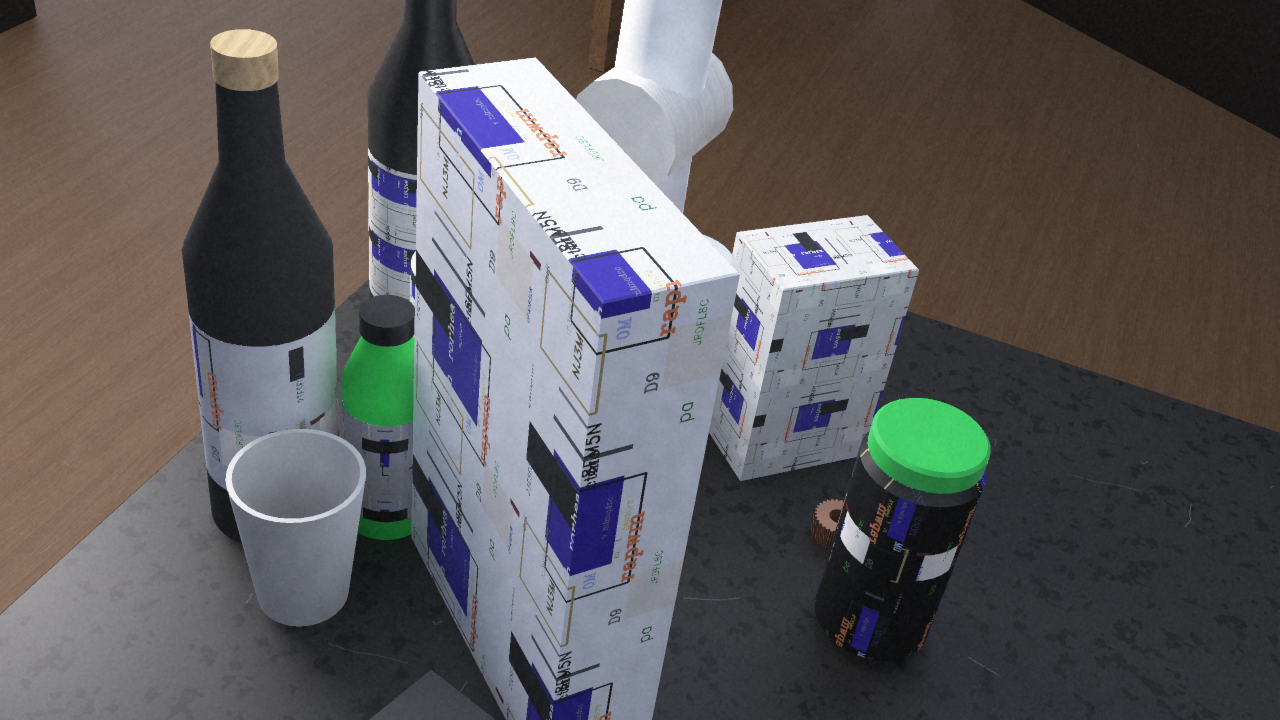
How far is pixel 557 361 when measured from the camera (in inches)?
21.14

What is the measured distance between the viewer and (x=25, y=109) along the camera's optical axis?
2340 mm

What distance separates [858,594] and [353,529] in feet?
0.91

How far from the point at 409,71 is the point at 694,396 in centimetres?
36.5

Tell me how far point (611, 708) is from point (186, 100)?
205.3 cm

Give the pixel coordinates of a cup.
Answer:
[298,549]

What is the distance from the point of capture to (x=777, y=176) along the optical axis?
8.085 feet

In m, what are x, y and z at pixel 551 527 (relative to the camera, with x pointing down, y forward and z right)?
(0.073, 0.583, -0.039)

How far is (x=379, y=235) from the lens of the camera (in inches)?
34.64

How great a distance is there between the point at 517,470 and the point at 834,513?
299 millimetres

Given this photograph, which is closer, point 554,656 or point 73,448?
point 554,656

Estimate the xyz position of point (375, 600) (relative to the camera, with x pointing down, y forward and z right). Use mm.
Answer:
(137, 759, -151)

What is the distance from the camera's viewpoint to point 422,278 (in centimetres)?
67.2

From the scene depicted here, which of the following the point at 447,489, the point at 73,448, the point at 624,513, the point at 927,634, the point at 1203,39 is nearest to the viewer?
the point at 624,513

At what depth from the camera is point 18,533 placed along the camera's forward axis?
5.194 feet

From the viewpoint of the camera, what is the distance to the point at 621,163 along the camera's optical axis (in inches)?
22.32

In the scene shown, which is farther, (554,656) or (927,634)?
(927,634)

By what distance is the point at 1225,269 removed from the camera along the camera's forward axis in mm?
2390

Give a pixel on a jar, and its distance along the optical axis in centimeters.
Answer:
(901, 527), 69.7 centimeters
